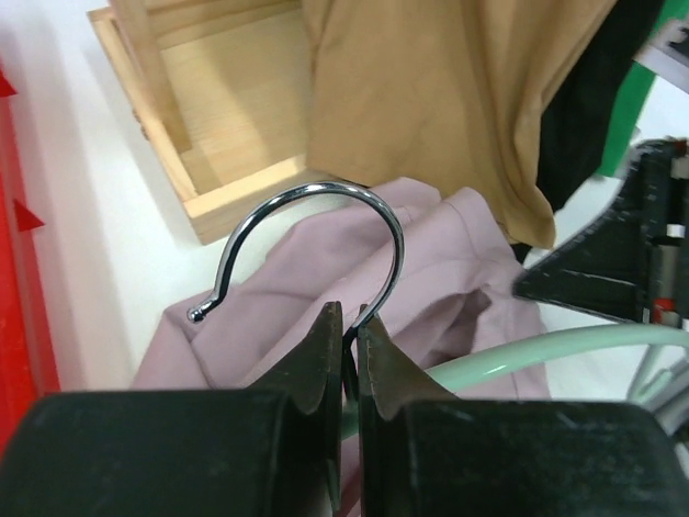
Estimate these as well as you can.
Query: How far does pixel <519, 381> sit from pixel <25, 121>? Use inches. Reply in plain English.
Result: It's about 19.3 inches.
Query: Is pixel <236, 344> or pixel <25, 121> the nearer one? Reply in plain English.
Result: Pixel <236, 344> is in front.
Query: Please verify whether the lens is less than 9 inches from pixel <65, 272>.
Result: Nope
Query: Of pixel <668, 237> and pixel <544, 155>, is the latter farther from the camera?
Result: Yep
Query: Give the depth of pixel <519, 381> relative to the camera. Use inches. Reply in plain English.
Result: Estimated at 12.6 inches.
